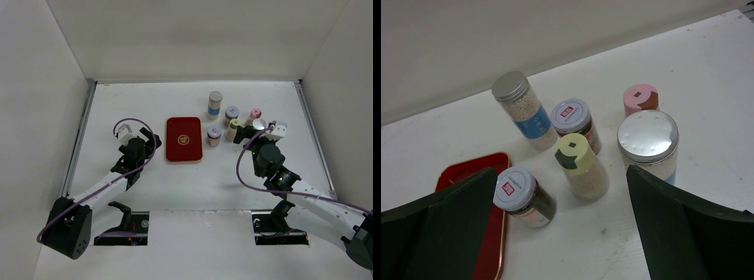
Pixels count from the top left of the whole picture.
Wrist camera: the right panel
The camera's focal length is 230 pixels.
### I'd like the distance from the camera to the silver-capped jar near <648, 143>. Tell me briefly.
Depth: 22.0 cm.

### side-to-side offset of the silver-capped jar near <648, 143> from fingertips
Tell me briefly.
Roughly 8.3 cm to the right.

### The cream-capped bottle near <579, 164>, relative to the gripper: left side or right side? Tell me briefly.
Should be right.

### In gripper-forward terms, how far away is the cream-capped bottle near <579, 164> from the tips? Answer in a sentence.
That'd be 8.2 cm.

